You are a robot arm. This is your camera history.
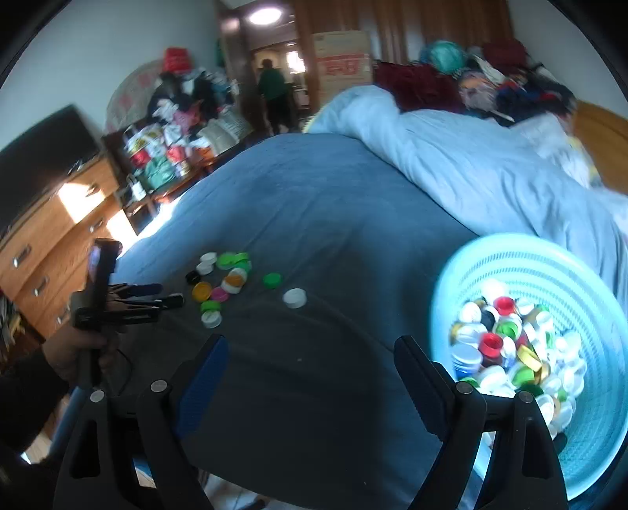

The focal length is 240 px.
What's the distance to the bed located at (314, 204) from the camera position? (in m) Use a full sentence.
The distance between the lens and the bed located at (314, 204) is 0.574 m.

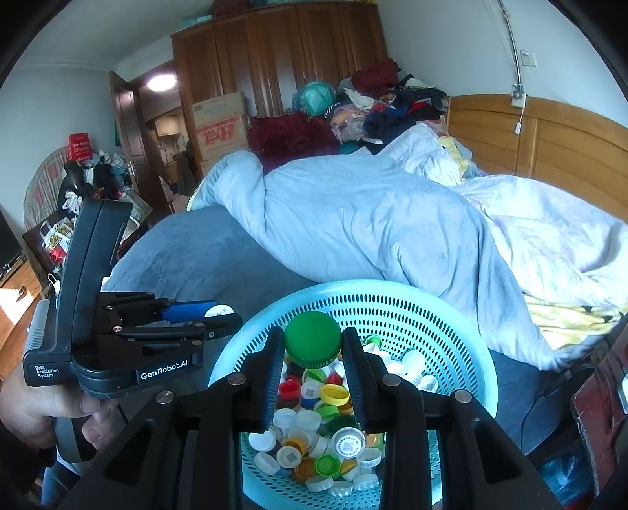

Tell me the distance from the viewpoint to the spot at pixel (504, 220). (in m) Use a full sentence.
Along the camera's viewing axis, the spot at pixel (504, 220) is 0.443 m out.

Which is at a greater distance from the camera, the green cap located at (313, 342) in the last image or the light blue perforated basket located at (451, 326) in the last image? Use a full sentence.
Given the green cap located at (313, 342) in the last image and the light blue perforated basket located at (451, 326) in the last image, the farther one from the lens is the light blue perforated basket.

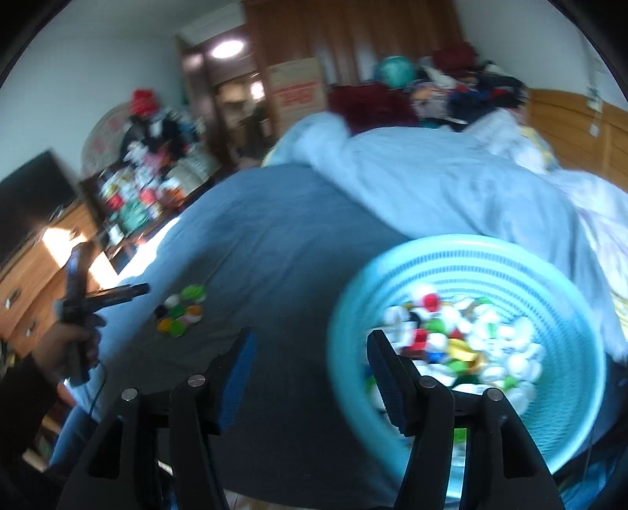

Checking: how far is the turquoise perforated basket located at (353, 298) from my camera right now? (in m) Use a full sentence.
The turquoise perforated basket located at (353, 298) has a depth from the camera of 0.279 m.

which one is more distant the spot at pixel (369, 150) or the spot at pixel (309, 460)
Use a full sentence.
Of the pair the spot at pixel (369, 150) and the spot at pixel (309, 460), the one farther out is the spot at pixel (369, 150).

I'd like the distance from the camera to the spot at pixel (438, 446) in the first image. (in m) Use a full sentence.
The range from the camera to the spot at pixel (438, 446) in the first image is 0.178 m.

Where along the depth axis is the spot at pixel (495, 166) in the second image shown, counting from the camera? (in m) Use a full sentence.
In camera coordinates, the spot at pixel (495, 166) in the second image shown has a depth of 0.852 m.

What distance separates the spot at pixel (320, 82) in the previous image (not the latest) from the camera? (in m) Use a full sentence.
Looking through the camera, the spot at pixel (320, 82) in the previous image (not the latest) is about 1.412 m away.

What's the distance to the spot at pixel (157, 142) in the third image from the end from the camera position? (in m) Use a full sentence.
The distance from the camera to the spot at pixel (157, 142) in the third image from the end is 1.177 m.

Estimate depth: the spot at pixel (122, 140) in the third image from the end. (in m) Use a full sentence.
The range from the camera to the spot at pixel (122, 140) in the third image from the end is 1.046 m.

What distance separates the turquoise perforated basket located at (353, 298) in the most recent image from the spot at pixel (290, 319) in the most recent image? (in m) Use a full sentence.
Measured in 3D, the distance from the turquoise perforated basket located at (353, 298) in the most recent image to the spot at pixel (290, 319) in the most recent image is 0.151 m.

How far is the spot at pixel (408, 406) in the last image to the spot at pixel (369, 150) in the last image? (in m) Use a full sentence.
The segment joining the spot at pixel (408, 406) in the last image and the spot at pixel (369, 150) in the last image has a length of 1.052 m.

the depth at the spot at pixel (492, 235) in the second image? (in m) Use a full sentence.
From the look of it, the spot at pixel (492, 235) in the second image is 0.411 m from the camera.

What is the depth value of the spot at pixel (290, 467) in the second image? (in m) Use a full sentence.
The image puts the spot at pixel (290, 467) in the second image at a depth of 0.218 m.

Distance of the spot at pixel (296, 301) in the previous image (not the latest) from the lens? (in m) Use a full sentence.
The camera is separated from the spot at pixel (296, 301) in the previous image (not the latest) by 0.388 m.

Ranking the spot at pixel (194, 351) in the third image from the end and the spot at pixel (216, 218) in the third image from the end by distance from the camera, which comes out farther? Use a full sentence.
Between the spot at pixel (194, 351) in the third image from the end and the spot at pixel (216, 218) in the third image from the end, the object deeper in the scene is the spot at pixel (216, 218) in the third image from the end.

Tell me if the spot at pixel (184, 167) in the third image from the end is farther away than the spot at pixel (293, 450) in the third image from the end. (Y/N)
Y.

